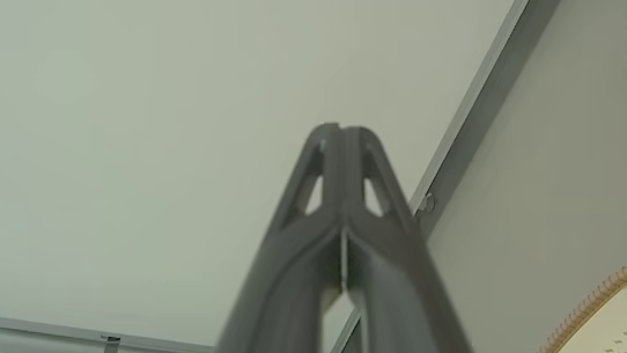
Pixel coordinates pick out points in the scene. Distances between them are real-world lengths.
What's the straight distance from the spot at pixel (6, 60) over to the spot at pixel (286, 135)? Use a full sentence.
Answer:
The distance of the spot at pixel (6, 60) from the spot at pixel (286, 135) is about 39.3 centimetres.
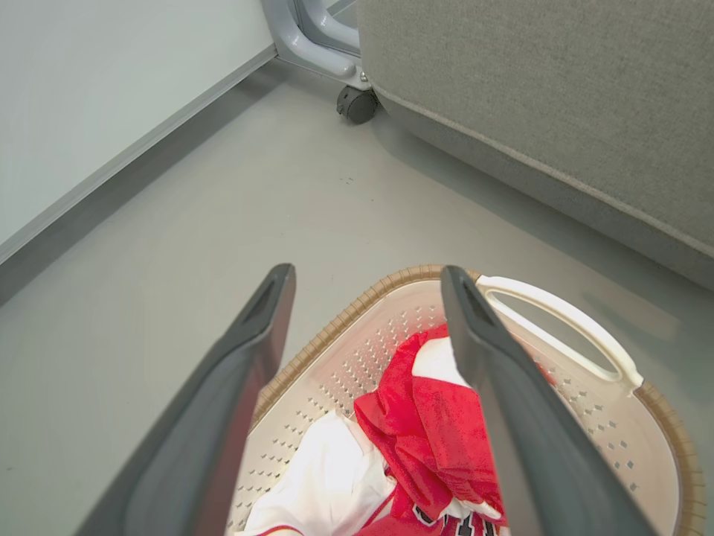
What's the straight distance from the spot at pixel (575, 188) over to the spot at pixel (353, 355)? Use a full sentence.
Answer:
The distance of the spot at pixel (575, 188) from the spot at pixel (353, 355) is about 26.2 centimetres.
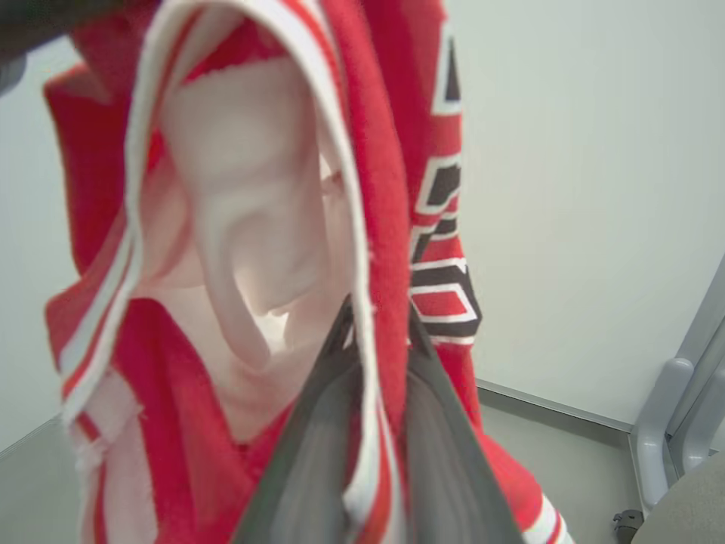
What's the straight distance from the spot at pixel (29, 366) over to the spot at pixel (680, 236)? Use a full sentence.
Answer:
The distance of the spot at pixel (29, 366) from the spot at pixel (680, 236) is about 100.2 centimetres.
